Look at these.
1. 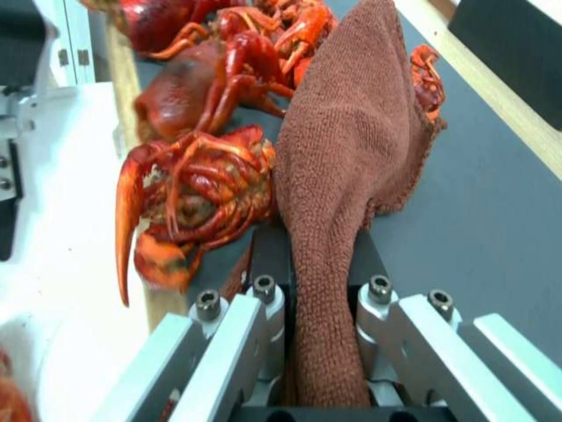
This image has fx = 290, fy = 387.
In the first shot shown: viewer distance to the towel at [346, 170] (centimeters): 11.3
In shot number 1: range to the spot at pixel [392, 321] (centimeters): 7.8
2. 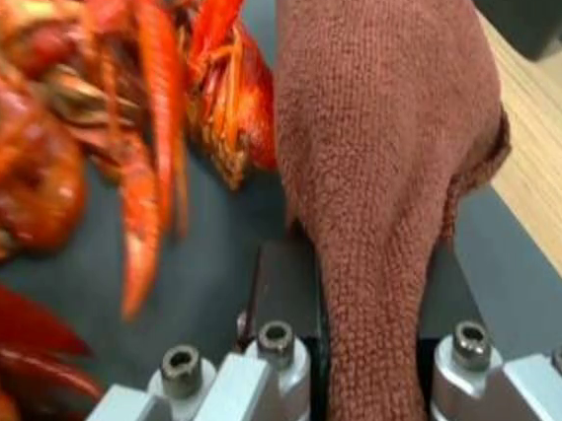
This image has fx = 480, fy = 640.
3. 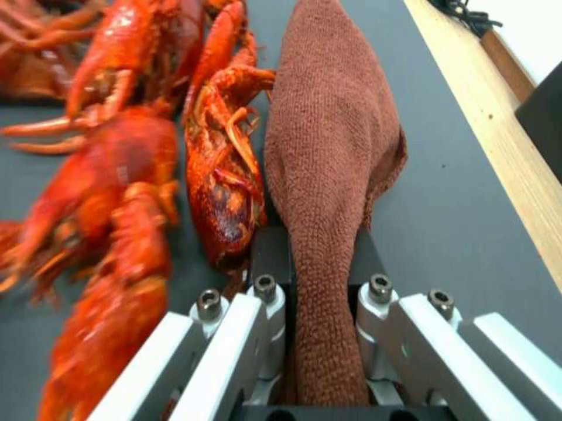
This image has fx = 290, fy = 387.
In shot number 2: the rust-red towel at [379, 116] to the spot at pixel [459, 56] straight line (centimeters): 3.6
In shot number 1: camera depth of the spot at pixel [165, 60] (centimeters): 16.7
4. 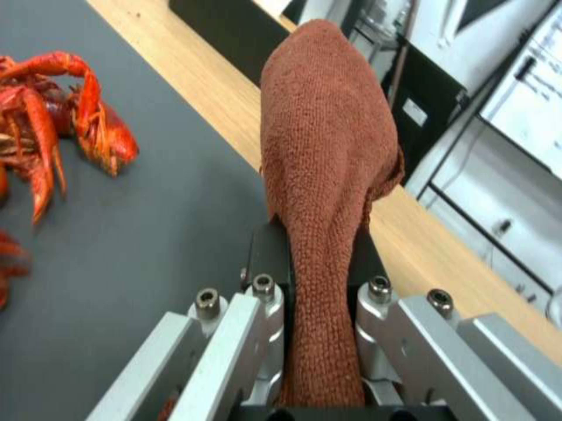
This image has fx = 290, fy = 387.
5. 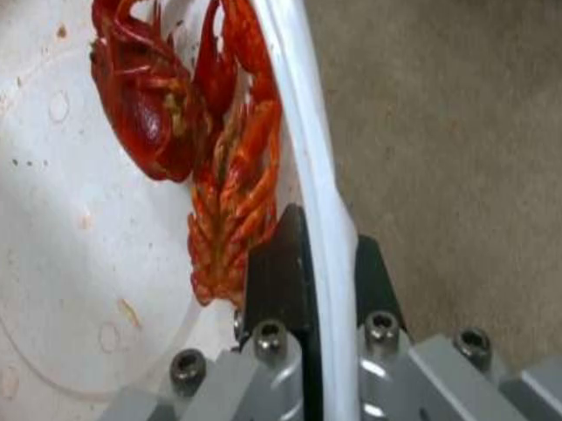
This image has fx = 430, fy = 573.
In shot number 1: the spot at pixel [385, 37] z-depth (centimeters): 14.1
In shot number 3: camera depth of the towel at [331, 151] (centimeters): 11.2
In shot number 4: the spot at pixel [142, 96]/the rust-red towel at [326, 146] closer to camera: rust-red towel at [326, 146]
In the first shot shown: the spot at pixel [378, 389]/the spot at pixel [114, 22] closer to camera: spot at pixel [378, 389]
